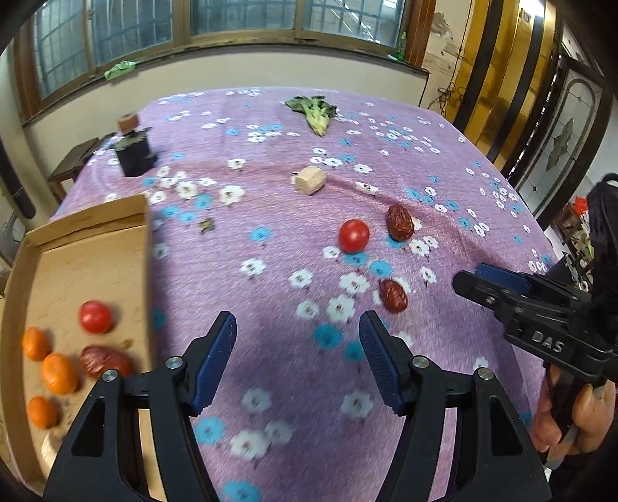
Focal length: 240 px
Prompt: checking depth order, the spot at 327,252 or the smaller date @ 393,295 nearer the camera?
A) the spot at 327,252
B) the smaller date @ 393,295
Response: B

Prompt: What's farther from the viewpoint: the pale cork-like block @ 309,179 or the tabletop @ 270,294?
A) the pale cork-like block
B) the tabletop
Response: A

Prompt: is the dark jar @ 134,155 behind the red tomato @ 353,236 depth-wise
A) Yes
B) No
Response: A

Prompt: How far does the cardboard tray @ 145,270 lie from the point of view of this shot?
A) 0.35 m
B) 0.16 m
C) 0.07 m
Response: B

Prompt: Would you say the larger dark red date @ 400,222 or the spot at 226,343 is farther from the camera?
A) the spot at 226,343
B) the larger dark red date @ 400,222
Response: B

